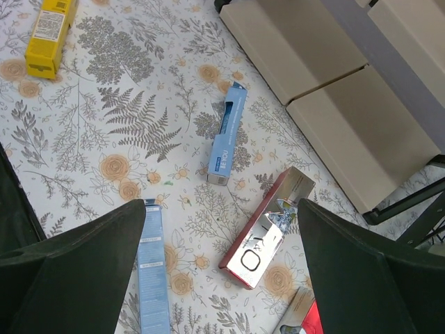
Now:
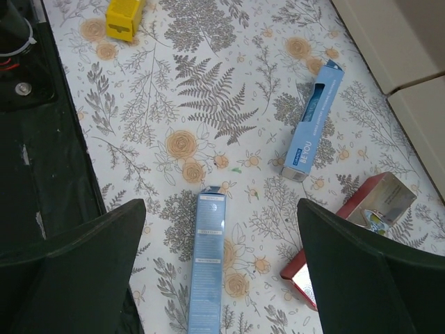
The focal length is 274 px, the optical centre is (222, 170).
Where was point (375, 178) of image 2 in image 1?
[284, 173]
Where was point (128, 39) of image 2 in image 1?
[50, 76]
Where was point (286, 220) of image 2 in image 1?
[218, 219]
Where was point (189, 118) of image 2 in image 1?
[119, 143]
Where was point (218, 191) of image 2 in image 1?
[154, 202]
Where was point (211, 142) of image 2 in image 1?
[143, 162]
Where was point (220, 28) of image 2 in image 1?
[139, 61]
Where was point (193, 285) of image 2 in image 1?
[141, 289]
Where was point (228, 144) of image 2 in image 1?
[158, 161]
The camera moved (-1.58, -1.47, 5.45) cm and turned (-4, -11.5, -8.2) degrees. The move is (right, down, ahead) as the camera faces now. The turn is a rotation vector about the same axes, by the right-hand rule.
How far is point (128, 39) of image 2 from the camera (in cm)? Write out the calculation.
Match in image 1: (50, 76)
Lens distortion: small
Corrected for the turn = (50, 76) rotated by (4, 11.5, 8.2) degrees = (130, 45)
Disparity in y = 45 - 39 = 6 px, too small to triangulate
Depth by eye ≈ 38.1 cm
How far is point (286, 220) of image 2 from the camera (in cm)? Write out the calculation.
Match in image 1: (218, 219)
Lens distortion: small
Corrected for the turn = (218, 219) rotated by (4, 11.5, 8.2) degrees = (267, 203)
Disparity in x = 267 - 286 = -19 px
Pixels from centre = 267 - 222 = 45 px
Depth = (focal length * move right - pixels from centre * move ahead) / disparity = (274 * (-1.58) - 45 * 5.45) / (-19) = (-432.92 - 245.25) / (-19) = -678.17 / (-19) = 35.7 cm
